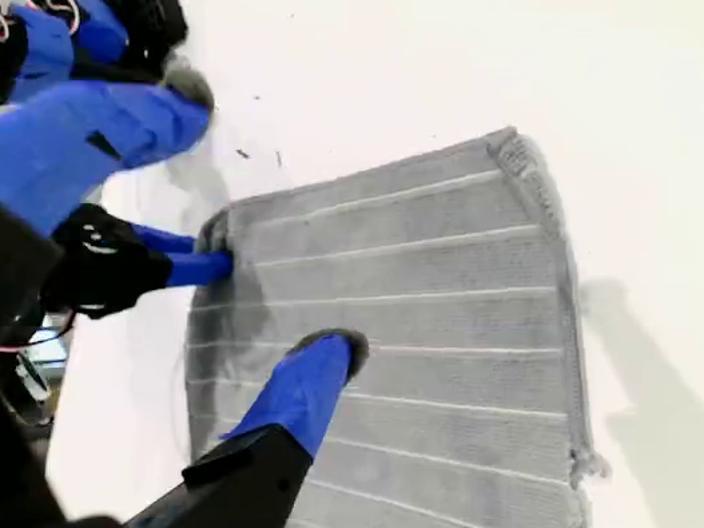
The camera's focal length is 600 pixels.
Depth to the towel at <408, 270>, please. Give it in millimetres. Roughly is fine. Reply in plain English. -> The towel at <408, 270> sits about 301 mm away.
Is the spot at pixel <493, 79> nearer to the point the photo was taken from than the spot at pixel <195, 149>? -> Yes.
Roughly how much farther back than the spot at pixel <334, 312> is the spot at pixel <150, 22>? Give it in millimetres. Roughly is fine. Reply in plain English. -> 164 mm more distance.
